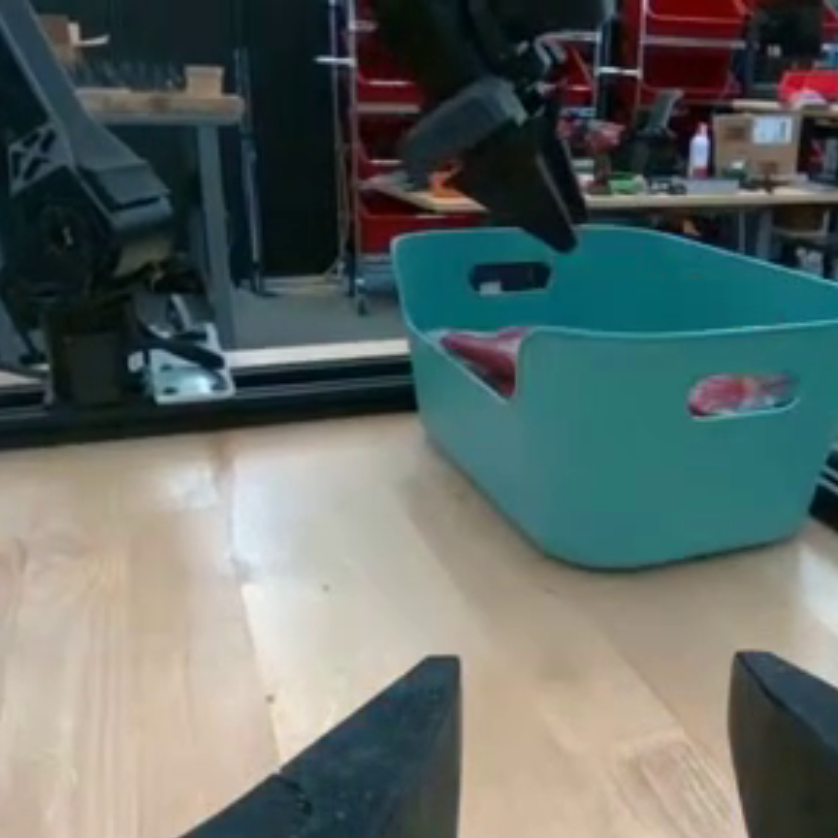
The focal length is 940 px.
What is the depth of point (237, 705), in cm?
34.7
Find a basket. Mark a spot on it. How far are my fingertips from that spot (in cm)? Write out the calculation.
Where the fingertips would meet: at (594, 688), depth: about 10.9 cm
Basket: at (644, 408), depth: about 39.7 cm
Forward = object depth - fingertip depth = 39.7 - 10.9 = 28.8 cm
Right of the fingertips: about 4.9 cm
Down from the fingertips: about -6.9 cm
Distance = sqrt(forward^2 + right^2 + down^2) = sqrt(28.8^2 + 4.9^2 + (-6.9)^2) = 30.0 cm
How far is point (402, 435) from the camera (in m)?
0.602
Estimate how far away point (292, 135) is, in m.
3.900
